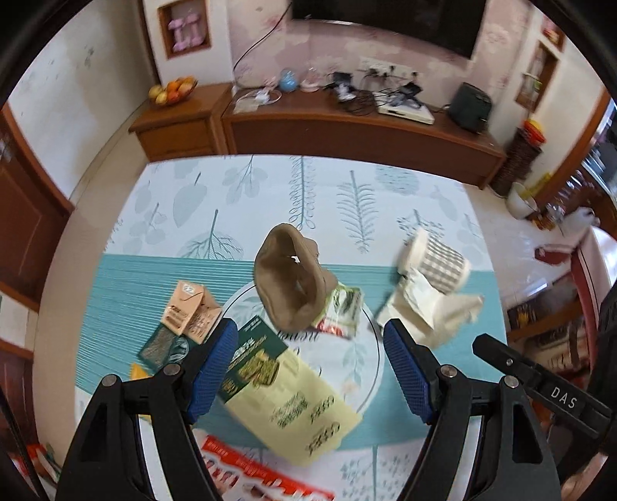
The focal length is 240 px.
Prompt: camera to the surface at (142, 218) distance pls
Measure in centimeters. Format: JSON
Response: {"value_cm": 32.8}

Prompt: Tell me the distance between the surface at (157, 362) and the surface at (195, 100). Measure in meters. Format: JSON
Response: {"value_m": 1.230}

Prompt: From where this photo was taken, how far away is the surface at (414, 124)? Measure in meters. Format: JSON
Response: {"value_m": 1.035}

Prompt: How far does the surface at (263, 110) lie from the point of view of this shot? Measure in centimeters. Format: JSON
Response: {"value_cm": 102.0}

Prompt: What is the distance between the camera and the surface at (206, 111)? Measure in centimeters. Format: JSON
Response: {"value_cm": 83.8}

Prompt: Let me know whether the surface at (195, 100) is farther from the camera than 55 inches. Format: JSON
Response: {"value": false}

